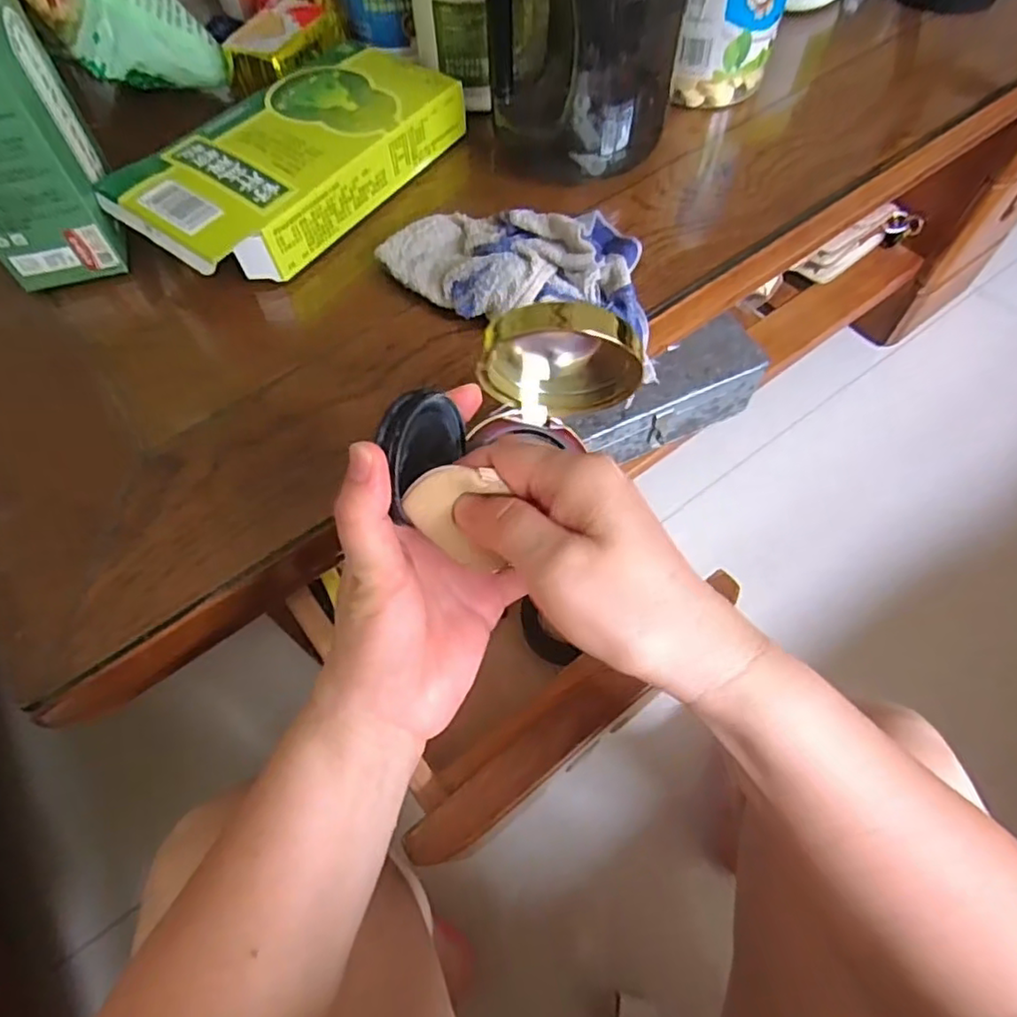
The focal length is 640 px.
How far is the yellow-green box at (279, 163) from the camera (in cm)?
44.5
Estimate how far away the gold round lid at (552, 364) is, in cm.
30.3
